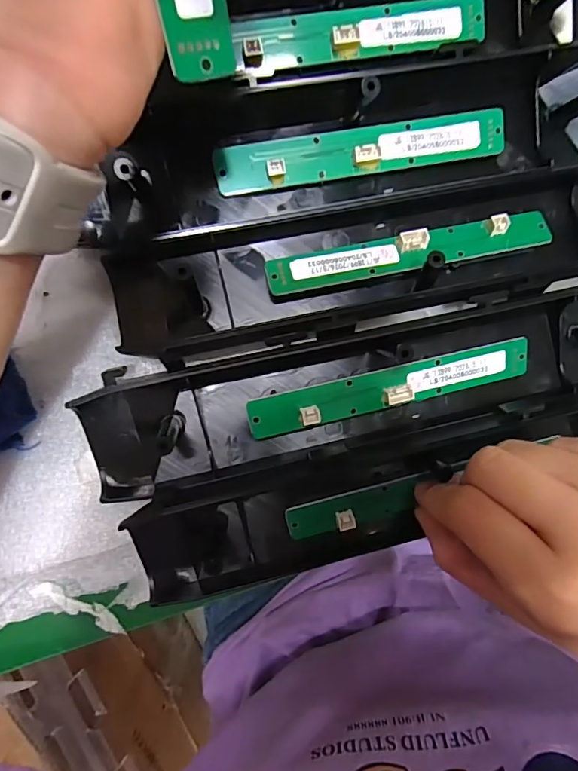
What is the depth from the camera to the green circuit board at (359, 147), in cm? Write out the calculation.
Edge pixels: (215, 174), (503, 131)
Real size parallel to the image plane ≈ 13.6 cm
Apparent size = √((503 - 215)² + (174 - 131)²) = 291 px
Focal length ≈ 460 px
Depth = focal length · real size / apparent size = 460 · 13.6 / 291 = 21.5 cm
